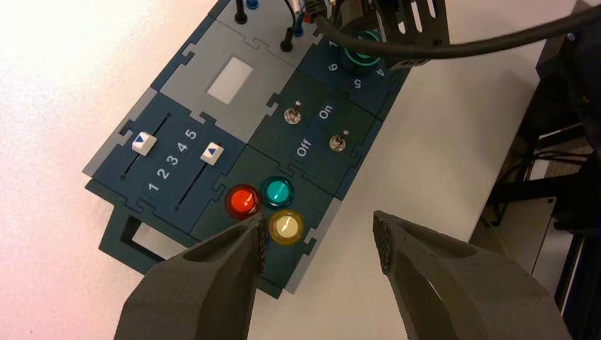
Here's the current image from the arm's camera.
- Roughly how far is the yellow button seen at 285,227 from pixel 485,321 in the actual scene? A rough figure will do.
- That's roughly 22 centimetres.
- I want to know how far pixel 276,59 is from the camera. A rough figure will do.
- About 32 centimetres from the camera.
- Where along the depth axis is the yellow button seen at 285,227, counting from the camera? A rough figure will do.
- Somewhere near 28 centimetres.
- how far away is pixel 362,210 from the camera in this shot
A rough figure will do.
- About 40 centimetres from the camera.
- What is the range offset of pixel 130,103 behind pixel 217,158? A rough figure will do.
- Roughly 9 centimetres.
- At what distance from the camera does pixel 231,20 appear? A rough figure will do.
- It's 32 centimetres away.
